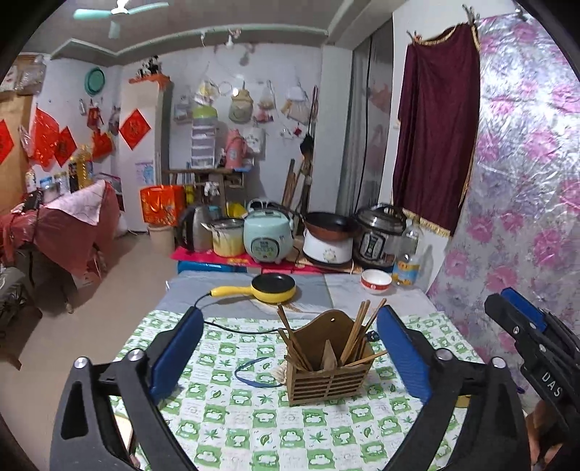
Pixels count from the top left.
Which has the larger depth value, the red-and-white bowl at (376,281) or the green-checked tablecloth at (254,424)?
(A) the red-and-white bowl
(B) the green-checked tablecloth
A
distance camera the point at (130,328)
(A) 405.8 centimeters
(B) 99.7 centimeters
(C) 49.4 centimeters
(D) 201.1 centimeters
B
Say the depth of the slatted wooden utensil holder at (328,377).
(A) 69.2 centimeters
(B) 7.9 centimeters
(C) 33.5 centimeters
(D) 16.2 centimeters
C
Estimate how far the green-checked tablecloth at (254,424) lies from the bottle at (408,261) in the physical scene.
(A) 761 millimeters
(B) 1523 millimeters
A
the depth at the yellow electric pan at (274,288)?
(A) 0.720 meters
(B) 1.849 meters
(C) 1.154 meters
A
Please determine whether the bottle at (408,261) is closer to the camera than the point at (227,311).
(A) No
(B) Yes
A
